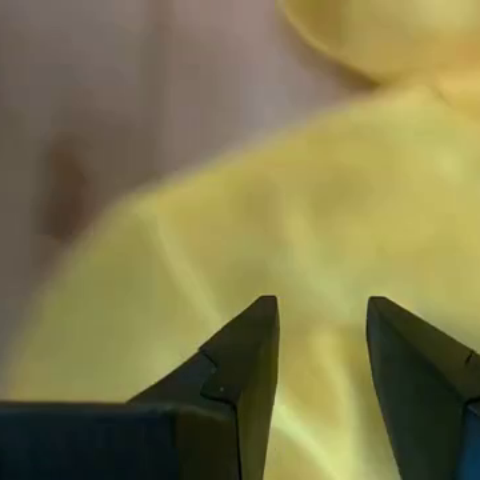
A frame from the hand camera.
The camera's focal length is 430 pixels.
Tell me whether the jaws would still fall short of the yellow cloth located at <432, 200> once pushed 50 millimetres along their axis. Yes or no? no
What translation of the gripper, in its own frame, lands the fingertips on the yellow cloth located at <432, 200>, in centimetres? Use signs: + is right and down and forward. [3.1, -2.5, 2.3]
